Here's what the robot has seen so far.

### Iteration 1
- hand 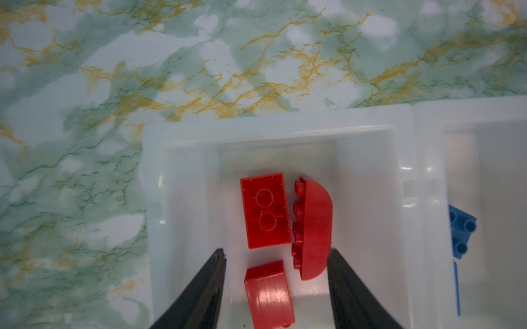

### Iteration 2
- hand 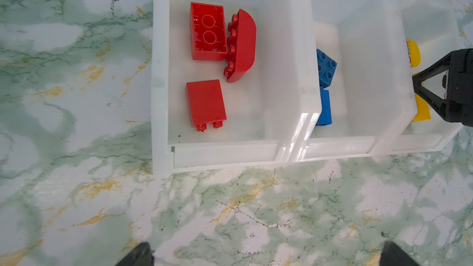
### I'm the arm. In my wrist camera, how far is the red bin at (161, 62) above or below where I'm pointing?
4.4 cm up

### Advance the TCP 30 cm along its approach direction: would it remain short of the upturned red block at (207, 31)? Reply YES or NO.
NO

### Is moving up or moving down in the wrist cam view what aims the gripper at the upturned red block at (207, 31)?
up

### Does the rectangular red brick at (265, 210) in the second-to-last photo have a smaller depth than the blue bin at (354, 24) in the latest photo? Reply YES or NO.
YES

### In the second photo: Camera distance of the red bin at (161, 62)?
16.3 cm

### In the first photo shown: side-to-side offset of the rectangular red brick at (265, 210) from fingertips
0.5 cm left

